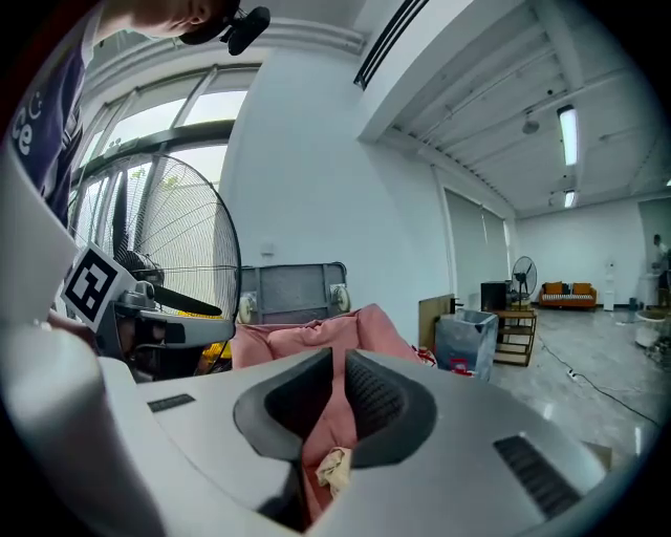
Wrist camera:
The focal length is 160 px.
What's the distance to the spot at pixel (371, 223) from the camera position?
Approximately 1.38 m
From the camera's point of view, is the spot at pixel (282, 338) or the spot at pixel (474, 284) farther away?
The spot at pixel (474, 284)
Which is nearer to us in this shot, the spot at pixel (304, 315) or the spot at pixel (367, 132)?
The spot at pixel (304, 315)
